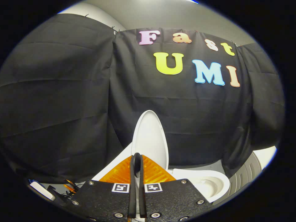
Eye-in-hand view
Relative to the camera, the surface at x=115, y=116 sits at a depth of 112.0 centimeters.
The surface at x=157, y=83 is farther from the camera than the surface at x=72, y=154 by 44.2 centimeters.
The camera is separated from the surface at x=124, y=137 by 116.6 centimeters.
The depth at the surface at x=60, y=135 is 52.7 centimeters.
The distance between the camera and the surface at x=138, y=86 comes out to 105.9 centimeters.
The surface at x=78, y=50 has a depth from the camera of 60.9 centimeters.
